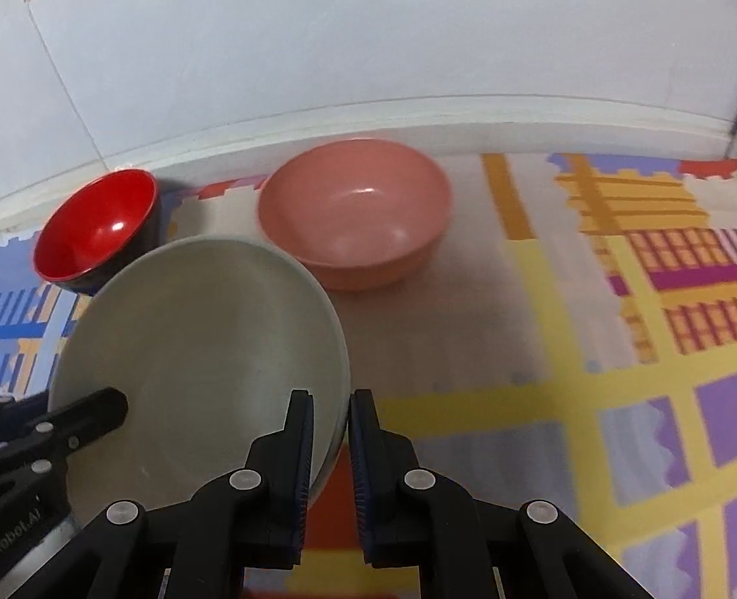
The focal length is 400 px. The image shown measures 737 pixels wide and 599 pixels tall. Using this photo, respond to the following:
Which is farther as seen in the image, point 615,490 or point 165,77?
point 165,77

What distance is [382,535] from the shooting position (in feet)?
0.219

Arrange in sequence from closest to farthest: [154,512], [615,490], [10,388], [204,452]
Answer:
[154,512] < [204,452] < [615,490] < [10,388]

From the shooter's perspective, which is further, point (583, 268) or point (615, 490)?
point (583, 268)

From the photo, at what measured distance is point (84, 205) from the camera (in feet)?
0.903

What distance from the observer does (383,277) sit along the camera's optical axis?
0.746 feet

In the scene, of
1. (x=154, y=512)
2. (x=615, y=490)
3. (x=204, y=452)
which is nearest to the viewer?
(x=154, y=512)

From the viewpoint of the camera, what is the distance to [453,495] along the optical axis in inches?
2.84

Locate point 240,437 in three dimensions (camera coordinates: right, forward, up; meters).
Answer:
(-0.052, 0.155, -0.058)

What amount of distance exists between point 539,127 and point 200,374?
1.074 ft

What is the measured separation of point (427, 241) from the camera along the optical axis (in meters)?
0.217

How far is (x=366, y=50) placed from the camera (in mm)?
267

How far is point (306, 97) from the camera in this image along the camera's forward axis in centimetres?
29.6

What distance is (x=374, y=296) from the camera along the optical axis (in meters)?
0.262

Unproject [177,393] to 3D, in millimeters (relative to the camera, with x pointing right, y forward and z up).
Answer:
(-82, 158, -41)

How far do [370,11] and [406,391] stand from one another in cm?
26.1

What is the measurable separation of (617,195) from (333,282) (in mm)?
268

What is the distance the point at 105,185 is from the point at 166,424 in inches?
9.32

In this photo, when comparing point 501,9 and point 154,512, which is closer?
point 154,512

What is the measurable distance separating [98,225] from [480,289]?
31.0 centimetres

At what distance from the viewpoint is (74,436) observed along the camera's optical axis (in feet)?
0.355

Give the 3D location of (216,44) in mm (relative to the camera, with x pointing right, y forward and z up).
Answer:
(-111, 246, 194)

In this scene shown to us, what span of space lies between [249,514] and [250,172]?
31.1 centimetres
